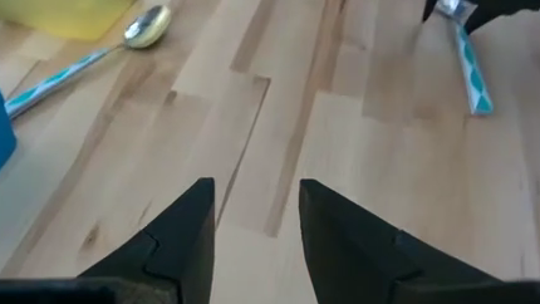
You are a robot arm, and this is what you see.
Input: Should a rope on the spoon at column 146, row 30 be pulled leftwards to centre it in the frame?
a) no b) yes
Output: a
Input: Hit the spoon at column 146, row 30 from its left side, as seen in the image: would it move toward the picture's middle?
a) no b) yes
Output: b
